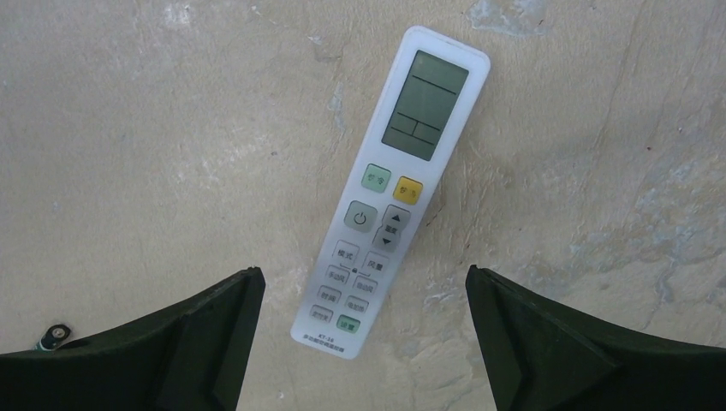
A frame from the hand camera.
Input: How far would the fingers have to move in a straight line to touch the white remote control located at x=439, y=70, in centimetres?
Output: The distance separating the white remote control located at x=439, y=70 from the fingertips is 8.4 cm.
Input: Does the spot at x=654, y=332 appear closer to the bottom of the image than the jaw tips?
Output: Yes.
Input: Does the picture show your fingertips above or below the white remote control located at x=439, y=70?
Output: The fingertips appear below the white remote control located at x=439, y=70 in the picture.
